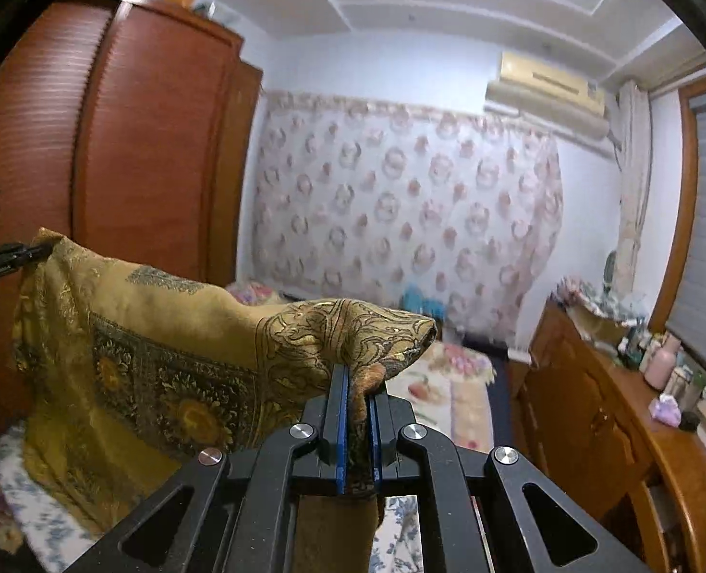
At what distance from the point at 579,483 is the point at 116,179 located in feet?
6.749

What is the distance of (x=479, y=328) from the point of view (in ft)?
5.293

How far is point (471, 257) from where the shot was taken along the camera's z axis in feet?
5.030

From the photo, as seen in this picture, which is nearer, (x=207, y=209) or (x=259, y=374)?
(x=259, y=374)

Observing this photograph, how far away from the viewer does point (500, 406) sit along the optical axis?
2.953 ft

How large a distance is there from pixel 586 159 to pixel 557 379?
49.35 inches

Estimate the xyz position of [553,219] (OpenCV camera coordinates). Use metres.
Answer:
(1.089, -0.381, 1.360)

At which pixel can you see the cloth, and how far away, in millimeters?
[143, 345], 142 millimeters

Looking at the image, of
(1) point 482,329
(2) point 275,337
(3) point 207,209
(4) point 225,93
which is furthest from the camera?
(1) point 482,329

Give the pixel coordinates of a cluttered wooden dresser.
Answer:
(614,428)

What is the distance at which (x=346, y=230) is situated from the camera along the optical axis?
171.4 centimetres

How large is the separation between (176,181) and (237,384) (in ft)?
4.265

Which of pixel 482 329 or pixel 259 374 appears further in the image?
pixel 482 329

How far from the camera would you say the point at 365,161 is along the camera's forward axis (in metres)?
1.582

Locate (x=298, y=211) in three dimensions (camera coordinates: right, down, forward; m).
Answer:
(-0.330, -0.457, 1.779)

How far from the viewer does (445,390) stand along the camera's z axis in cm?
87.9

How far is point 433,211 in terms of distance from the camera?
5.032ft

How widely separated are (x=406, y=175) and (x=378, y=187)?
16.6 cm

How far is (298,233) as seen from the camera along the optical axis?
181.0 cm
